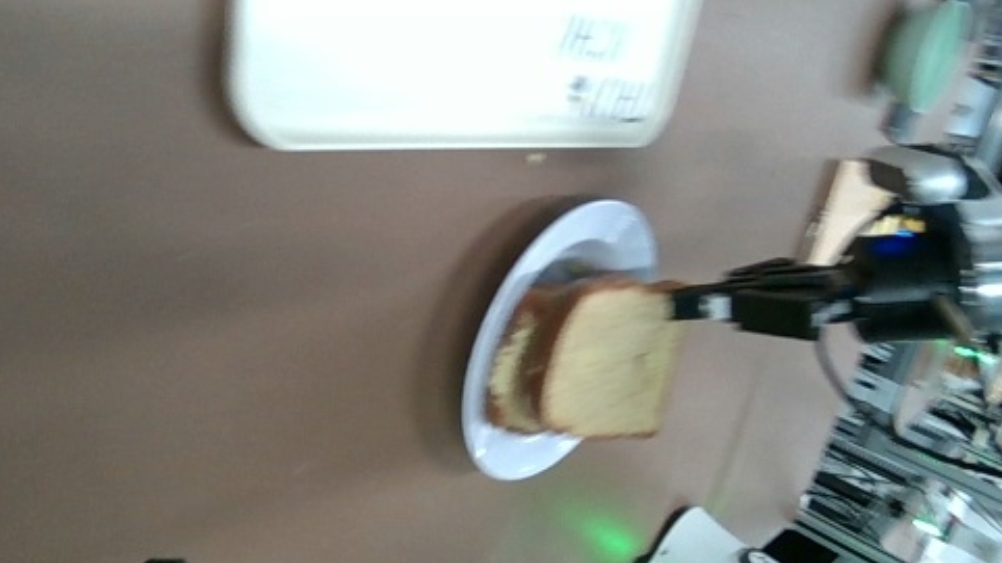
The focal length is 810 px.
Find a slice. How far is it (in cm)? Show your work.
Pixel: (603, 356)
Edge pixels: (587, 437), (619, 278)
Span in the image = sqrt((619 - 587)^2 + (437 - 278)^2) = 162 px
Physical span ≈ 11.4 cm
Distance = focal length * physical span / span in the image = 810 * 11.4 / 162 = 57.0 cm
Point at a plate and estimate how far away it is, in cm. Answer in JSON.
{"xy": [593, 237], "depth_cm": 57.9}
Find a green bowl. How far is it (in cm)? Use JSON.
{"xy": [921, 50], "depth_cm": 94.7}
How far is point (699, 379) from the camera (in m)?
0.92
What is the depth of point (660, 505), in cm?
97.7
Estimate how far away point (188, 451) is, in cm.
41.0
